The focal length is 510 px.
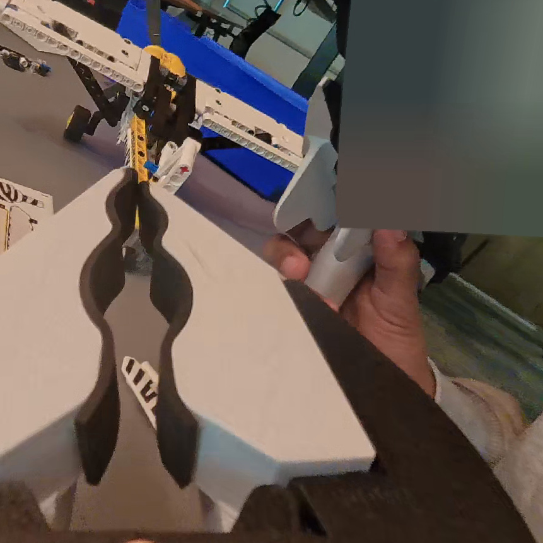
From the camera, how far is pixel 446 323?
3.422m

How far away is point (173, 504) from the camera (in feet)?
0.648

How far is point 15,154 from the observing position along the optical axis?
1.066ft

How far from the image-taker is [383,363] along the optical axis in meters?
0.087

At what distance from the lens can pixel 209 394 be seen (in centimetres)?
7.4

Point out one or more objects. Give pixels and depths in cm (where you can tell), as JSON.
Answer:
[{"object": "Lego plane", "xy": [100, 48], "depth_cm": 32.4}, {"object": "blue bin", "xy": [218, 74]}]
